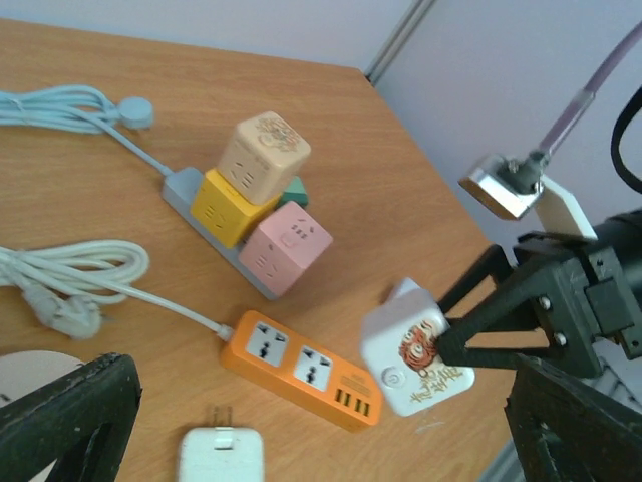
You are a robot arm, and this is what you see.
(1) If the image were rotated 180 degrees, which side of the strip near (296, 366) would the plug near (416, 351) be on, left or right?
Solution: left
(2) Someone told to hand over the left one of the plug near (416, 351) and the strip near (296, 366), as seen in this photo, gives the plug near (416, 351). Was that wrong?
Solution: yes
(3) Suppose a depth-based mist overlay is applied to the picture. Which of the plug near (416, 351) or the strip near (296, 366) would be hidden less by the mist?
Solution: the plug
